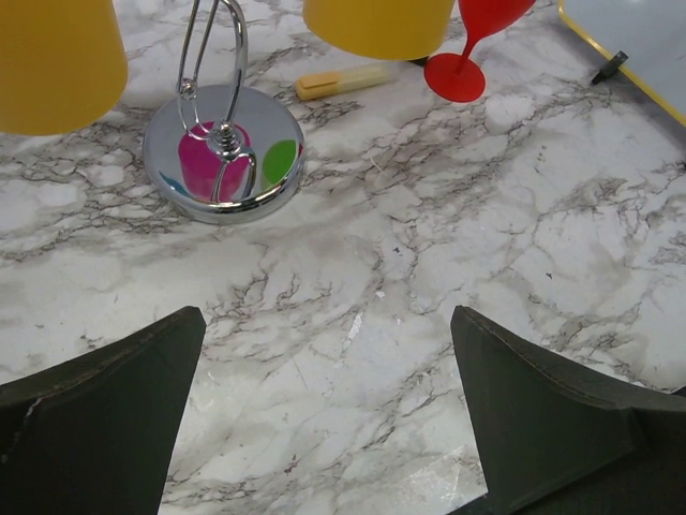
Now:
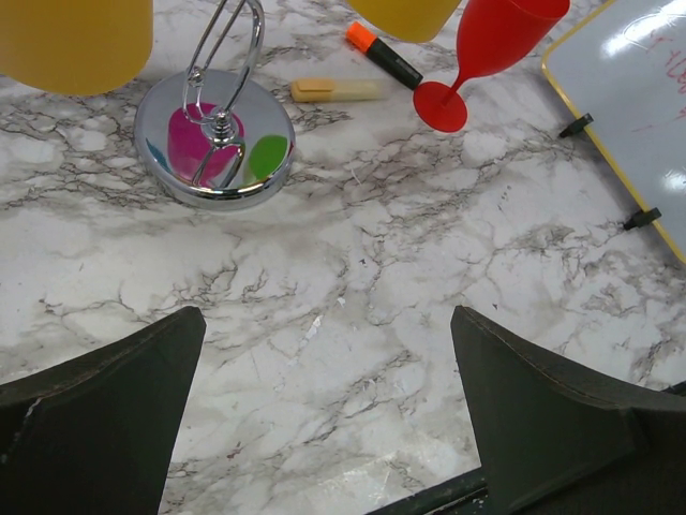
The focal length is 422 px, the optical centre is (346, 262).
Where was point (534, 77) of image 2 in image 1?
[553, 27]
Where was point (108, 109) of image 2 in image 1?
[122, 143]
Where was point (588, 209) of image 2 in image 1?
[640, 155]
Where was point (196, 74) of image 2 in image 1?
[187, 86]
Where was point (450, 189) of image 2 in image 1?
[479, 160]
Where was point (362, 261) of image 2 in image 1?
[396, 249]
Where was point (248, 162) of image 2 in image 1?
[262, 170]
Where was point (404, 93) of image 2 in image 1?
[413, 71]
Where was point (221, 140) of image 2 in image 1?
[229, 152]
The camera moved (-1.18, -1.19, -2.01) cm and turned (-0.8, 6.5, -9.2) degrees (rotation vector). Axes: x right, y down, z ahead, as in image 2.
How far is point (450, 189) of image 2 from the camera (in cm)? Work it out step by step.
Match in image 1: (479, 160)
Lens distortion: small
With the camera's turn undone = (479, 160) rotated by (0.8, -6.5, 9.2) degrees = (443, 175)
Disparity in y = 175 - 189 = -14 px
Pixels from centre = 175 - 262 = -87 px
Depth = (focal length × move down - pixels from centre × move ahead) / disparity = (422 × (-1.19) - (-87) × (-2.01)) / (-14) = (-502.18 - 174.87) / (-14) = -677.05 / (-14) = 48.4 cm
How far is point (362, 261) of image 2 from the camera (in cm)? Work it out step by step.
Match in image 1: (396, 249)
Lens distortion: small
With the camera's turn undone = (396, 249) rotated by (0.8, -6.5, 9.2) degrees = (350, 248)
Disparity in y = 248 - 261 = -13 px
Pixels from centre = 248 - 262 = -14 px
Depth = (focal length × move down - pixels from centre × move ahead) / disparity = (422 × (-1.19) - (-14) × (-2.01)) / (-13) = (-502.18 - 28.14) / (-13) = -530.32 / (-13) = 40.8 cm
